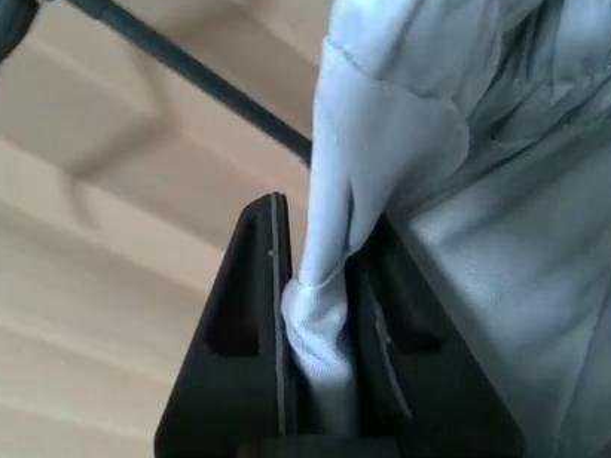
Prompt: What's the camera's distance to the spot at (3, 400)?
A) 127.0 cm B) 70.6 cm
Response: B) 70.6 cm

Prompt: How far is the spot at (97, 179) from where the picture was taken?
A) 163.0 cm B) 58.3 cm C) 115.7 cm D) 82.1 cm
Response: B) 58.3 cm

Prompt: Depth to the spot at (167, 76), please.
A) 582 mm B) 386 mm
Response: A) 582 mm

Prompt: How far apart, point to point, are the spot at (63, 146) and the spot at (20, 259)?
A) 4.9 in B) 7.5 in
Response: B) 7.5 in

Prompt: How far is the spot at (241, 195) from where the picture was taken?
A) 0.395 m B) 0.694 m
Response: B) 0.694 m

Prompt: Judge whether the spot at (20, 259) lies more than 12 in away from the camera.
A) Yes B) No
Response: A) Yes

